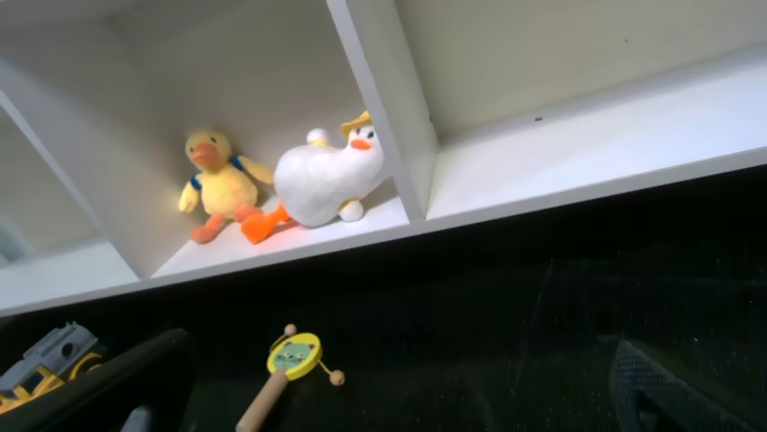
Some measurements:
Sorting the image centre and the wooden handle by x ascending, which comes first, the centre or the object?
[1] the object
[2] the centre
1
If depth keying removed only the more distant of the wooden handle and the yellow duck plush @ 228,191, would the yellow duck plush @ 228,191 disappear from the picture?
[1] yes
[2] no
1
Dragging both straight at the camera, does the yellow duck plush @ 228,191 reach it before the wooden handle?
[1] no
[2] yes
1
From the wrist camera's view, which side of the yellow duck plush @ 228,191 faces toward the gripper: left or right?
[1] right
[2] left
1
